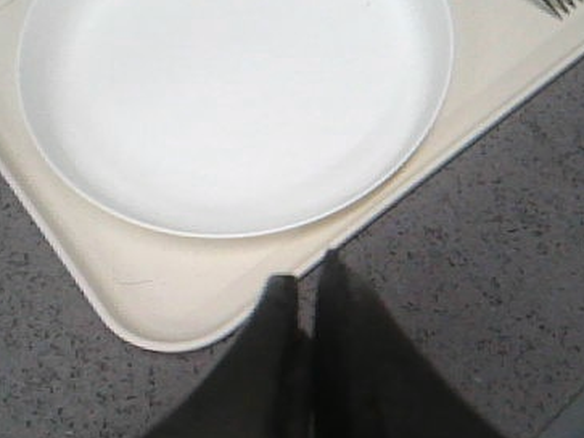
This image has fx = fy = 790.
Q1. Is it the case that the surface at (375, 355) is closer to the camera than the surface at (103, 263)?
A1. Yes

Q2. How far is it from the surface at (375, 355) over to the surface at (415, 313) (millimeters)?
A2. 210

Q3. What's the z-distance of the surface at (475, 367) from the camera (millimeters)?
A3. 289

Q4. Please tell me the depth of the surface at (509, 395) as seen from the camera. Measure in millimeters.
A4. 285

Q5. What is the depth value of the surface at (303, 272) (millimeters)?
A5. 304

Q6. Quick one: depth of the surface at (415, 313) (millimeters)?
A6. 299

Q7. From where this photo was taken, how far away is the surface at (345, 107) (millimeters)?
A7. 333

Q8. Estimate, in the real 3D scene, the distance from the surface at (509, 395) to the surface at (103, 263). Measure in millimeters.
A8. 160

